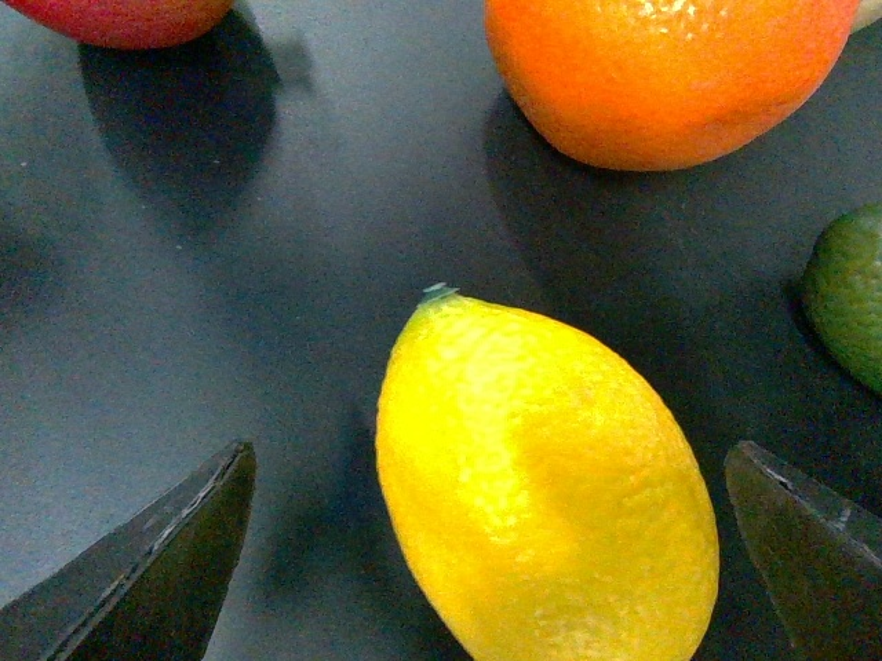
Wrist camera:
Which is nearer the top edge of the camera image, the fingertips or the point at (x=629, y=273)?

The point at (x=629, y=273).

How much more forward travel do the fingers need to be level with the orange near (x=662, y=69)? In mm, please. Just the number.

58

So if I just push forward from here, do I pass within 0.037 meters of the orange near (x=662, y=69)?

No.

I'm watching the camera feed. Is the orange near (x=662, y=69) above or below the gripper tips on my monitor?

Above.

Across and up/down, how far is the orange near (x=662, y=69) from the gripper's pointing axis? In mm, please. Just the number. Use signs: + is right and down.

(41, -61)

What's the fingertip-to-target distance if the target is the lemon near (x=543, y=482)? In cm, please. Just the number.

1.5

